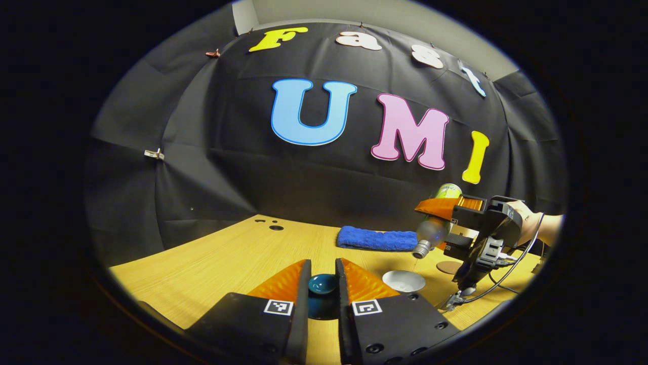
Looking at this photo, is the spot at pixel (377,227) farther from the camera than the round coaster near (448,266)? Yep.
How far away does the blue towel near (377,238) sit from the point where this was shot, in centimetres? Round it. 51 centimetres.
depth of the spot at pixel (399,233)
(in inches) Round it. 22 inches.
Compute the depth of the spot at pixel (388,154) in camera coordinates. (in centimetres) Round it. 58 centimetres.
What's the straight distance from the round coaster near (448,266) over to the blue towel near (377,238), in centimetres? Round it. 27 centimetres.
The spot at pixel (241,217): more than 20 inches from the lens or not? Yep.
